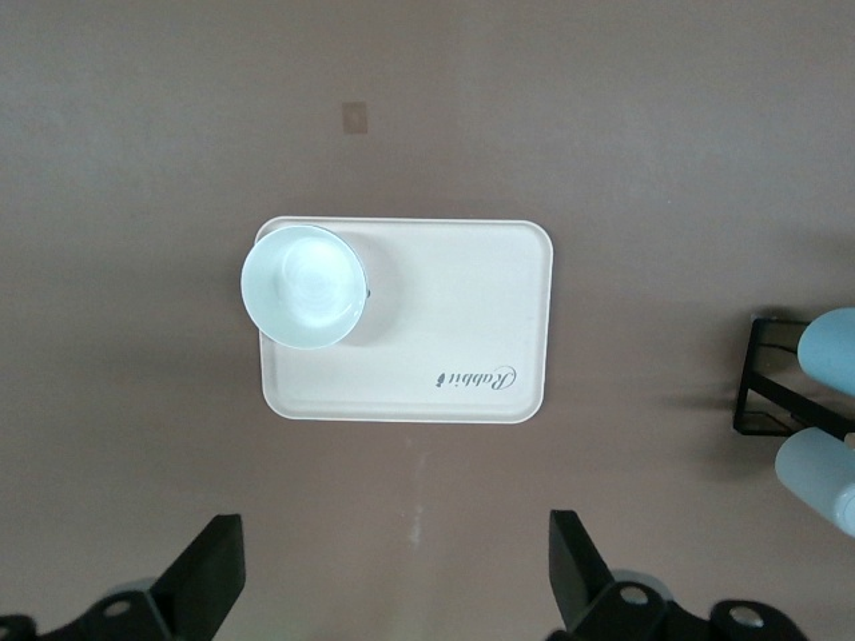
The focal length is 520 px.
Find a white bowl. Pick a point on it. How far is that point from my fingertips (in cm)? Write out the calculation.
Where the fingertips would meet: pixel (399, 522), depth ≈ 16.4 cm
White bowl: pixel (303, 283), depth ≈ 53.1 cm
Ahead = object depth − fingertip depth = 53.1 − 16.4 = 36.7 cm
Right of the fingertips ≈ -12.1 cm
Down from the fingertips ≈ -10.6 cm
Total distance = √(ahead² + right² + down²) = √(36.7² + (-12.1)² + (-10.6)²) = 40.1 cm
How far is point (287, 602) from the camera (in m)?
0.638
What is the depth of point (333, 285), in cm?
53.1
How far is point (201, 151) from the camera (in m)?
0.519
